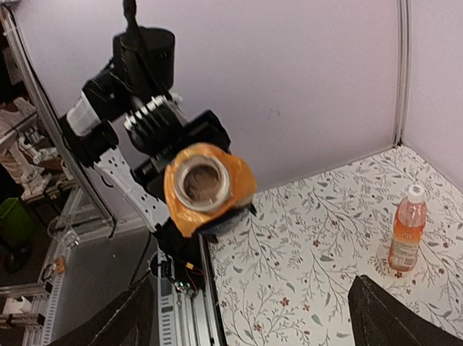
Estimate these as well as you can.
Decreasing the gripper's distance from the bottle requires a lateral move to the right.
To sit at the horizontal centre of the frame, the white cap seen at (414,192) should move left.
